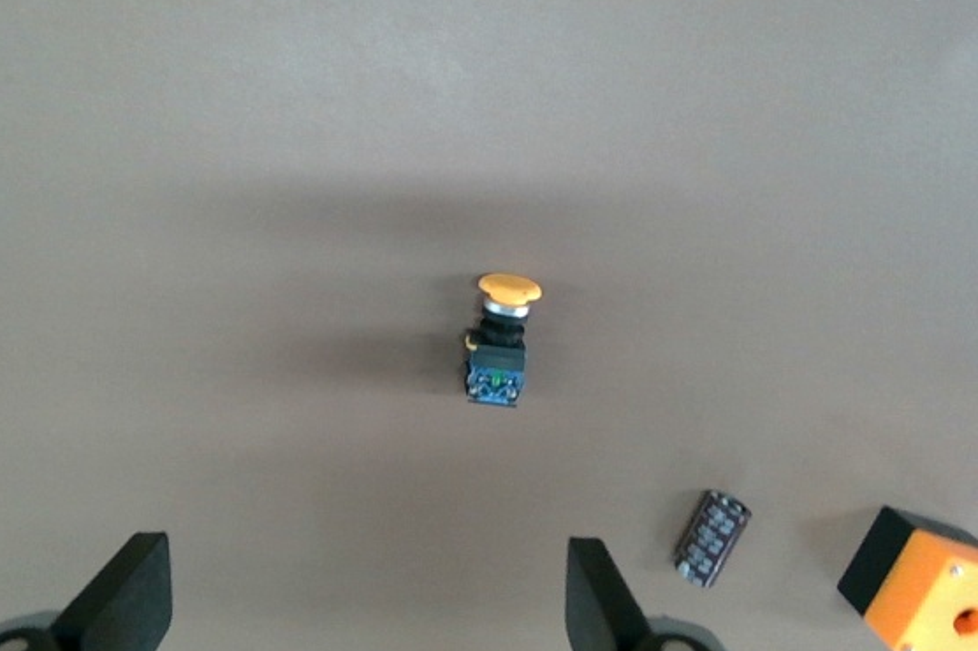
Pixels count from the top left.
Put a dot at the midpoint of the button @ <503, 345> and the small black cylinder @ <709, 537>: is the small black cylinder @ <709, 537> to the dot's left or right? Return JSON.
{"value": "right"}
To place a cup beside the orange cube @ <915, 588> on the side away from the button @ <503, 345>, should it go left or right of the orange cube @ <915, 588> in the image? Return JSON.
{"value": "right"}
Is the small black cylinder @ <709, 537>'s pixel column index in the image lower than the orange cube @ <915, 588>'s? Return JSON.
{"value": "yes"}
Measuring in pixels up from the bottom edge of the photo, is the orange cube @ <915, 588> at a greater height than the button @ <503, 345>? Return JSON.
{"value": "no"}
